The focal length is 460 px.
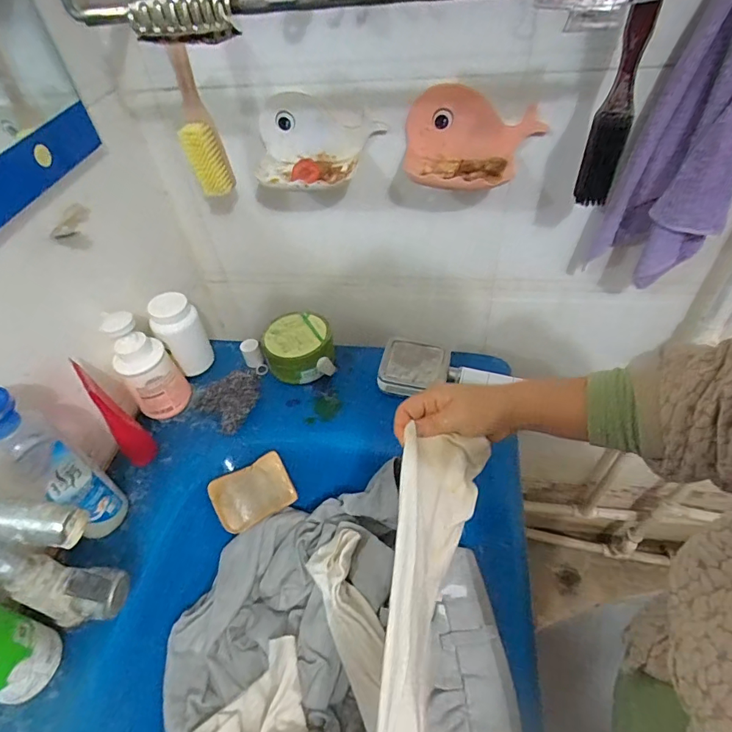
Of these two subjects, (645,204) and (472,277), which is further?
(472,277)

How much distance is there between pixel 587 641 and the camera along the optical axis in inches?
19.78

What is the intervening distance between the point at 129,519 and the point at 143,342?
0.215m

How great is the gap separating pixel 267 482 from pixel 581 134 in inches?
21.84

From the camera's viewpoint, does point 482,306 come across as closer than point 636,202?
No

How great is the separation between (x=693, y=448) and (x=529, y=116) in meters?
0.390

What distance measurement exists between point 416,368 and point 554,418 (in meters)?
0.229

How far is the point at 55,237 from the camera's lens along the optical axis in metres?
0.482

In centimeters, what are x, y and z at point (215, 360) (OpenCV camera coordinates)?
(-23.2, -0.8, 71.0)

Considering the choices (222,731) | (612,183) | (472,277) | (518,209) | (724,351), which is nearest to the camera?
(724,351)

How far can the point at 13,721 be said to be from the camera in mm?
425

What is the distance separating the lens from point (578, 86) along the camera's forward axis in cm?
48.8

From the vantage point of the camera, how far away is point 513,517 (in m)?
0.518

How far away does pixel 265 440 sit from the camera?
2.056ft

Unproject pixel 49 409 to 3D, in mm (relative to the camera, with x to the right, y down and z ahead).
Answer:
(-346, 47, 503)

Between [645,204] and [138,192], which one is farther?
[138,192]

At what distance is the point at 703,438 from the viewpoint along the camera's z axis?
1.162 feet

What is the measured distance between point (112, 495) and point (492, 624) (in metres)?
0.425

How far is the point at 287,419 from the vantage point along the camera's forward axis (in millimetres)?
634

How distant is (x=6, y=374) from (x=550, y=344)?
73.0cm

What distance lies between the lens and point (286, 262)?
0.738 m

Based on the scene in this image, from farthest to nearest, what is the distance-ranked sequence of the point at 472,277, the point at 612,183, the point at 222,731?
the point at 472,277, the point at 612,183, the point at 222,731

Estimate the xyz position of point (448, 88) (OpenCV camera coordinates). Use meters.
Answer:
(0.090, -0.304, 0.505)
